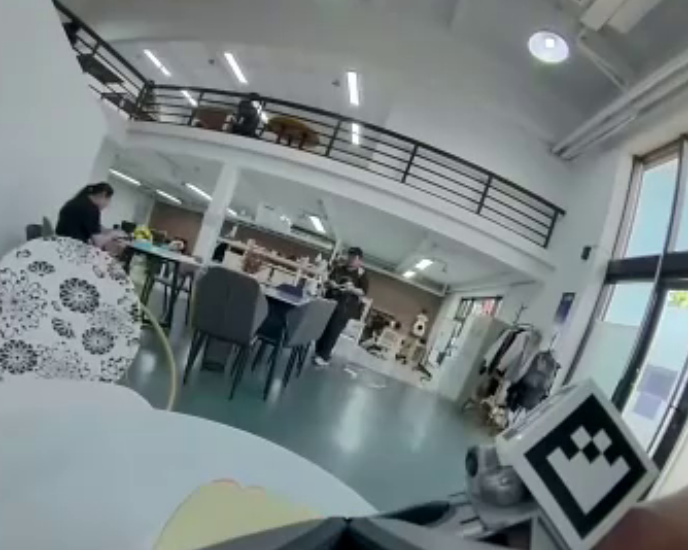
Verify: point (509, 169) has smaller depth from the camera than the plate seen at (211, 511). nope
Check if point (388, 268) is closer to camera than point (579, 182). nope
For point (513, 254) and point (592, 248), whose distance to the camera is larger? point (513, 254)
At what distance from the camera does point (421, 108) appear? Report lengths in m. 4.81
